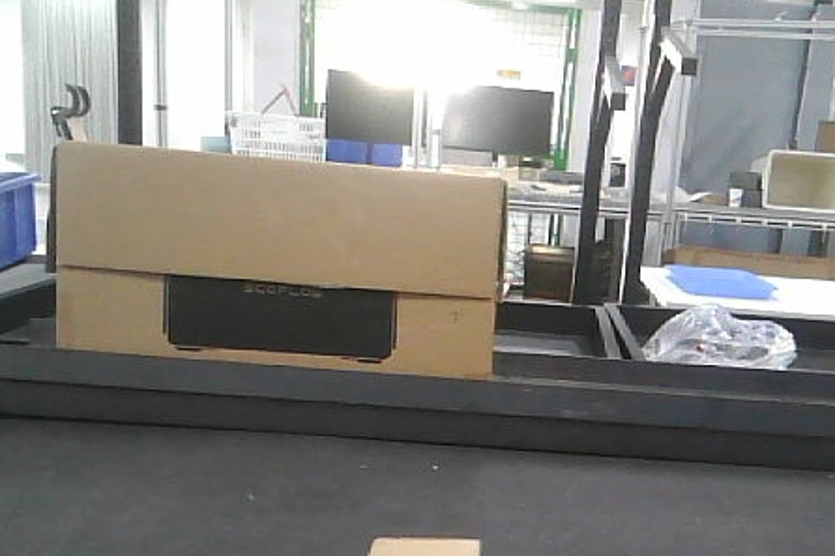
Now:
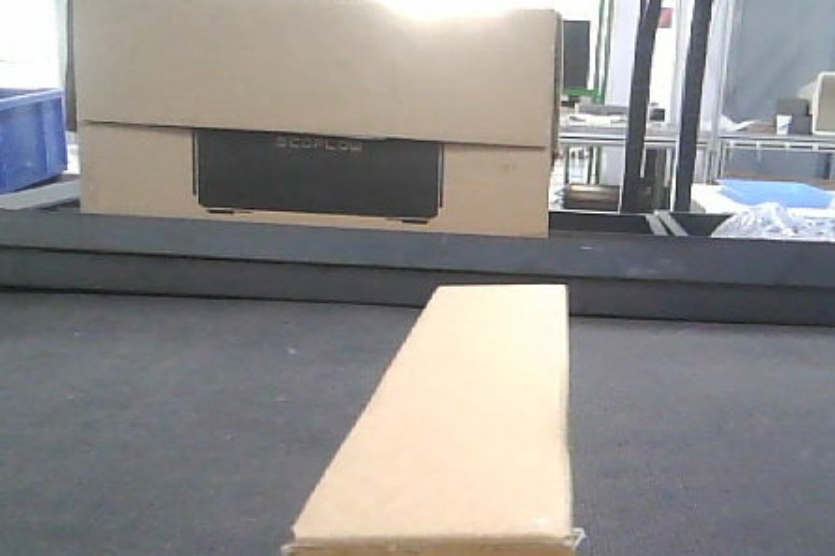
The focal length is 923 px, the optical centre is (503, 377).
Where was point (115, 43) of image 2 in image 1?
[96, 198]
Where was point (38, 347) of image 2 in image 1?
[15, 490]
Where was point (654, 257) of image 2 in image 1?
[587, 399]
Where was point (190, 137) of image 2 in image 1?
[161, 282]
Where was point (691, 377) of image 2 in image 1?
[613, 527]
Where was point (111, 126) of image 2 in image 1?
[89, 270]
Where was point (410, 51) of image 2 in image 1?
[370, 211]
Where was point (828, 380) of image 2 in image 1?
[735, 532]
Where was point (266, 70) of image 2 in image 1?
[237, 223]
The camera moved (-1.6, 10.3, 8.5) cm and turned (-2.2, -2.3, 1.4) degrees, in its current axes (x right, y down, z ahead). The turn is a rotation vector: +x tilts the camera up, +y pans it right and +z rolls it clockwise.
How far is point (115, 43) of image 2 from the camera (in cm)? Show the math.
In image 1: (96, 198)
Lens distortion: small
With the camera's turn undone = (96, 198) rotated by (2.2, 2.3, -1.4) degrees = (132, 174)
Shift in y = 174 - 43 = 131 px
Pixels from centre = 174 - 377 = -203 px
Depth = (focal length · move down - pixels from centre · move ahead) / shift = (923 · 10.3 - (-203) · 8.5) / 131 = (9506.9 - (-1725.5)) / 131 = 11232.4 / 131 = 85.7 cm
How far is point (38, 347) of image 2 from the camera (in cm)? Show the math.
In image 1: (15, 490)
Lens distortion: small
With the camera's turn undone = (15, 490) rotated by (2.2, 2.3, -1.4) degrees = (66, 463)
Shift in y = 463 - 347 = 116 px
Pixels from centre = 463 - 377 = 86 px
Depth = (focal length · move down - pixels from centre · move ahead) / shift = (923 · 10.3 - 86 · 8.5) / 116 = (9506.9 - 731) / 116 = 8775.9 / 116 = 75.7 cm
